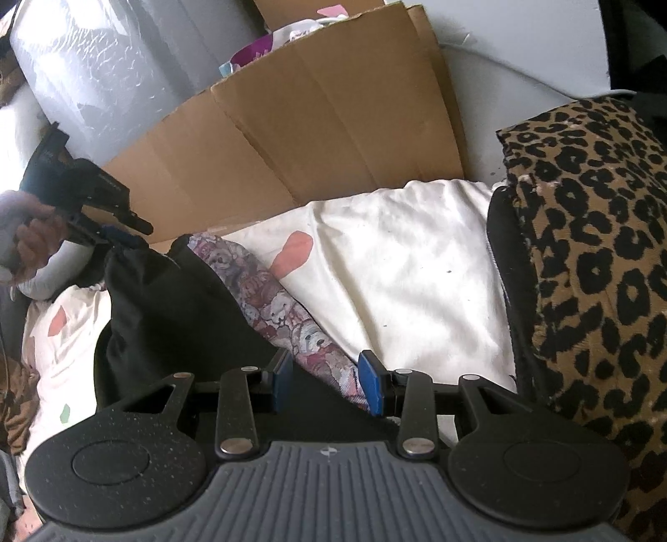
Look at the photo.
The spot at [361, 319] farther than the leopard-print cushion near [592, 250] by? 117mm
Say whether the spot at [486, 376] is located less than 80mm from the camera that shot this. nope
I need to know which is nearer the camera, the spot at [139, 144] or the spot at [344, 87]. the spot at [344, 87]
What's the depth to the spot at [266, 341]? 261mm
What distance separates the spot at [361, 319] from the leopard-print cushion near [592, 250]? 169mm
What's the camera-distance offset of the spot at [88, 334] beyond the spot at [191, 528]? 422mm
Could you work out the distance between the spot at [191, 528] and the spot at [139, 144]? 566mm
